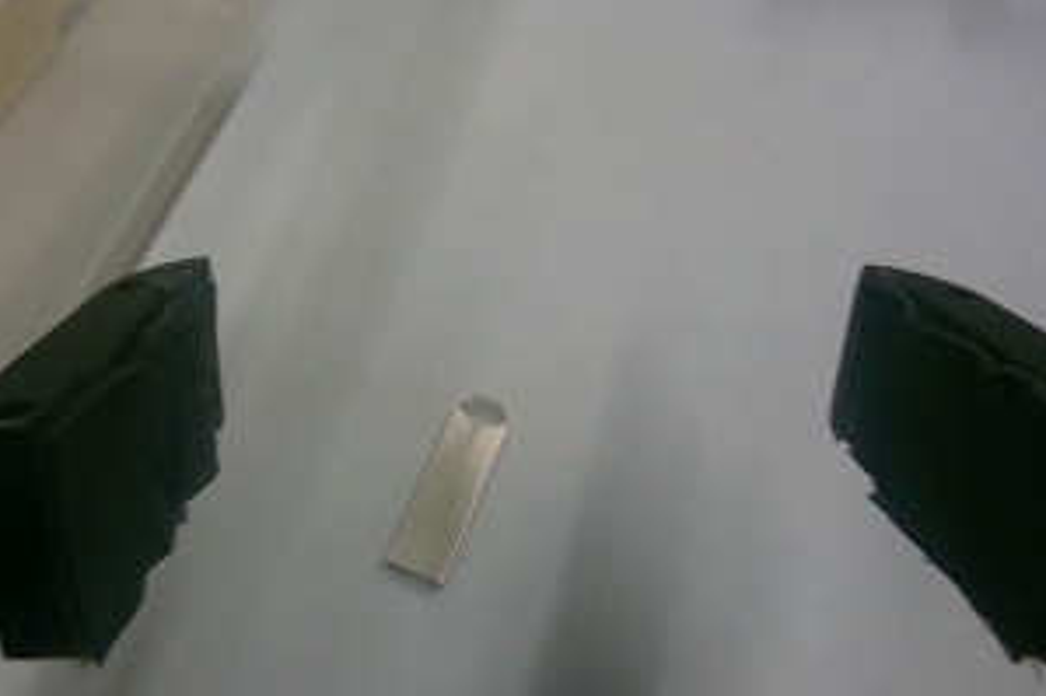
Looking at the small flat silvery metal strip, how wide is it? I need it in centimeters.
1.3cm
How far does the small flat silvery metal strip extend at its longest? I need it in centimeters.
3.8cm
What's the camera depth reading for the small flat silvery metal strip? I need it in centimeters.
15.5cm
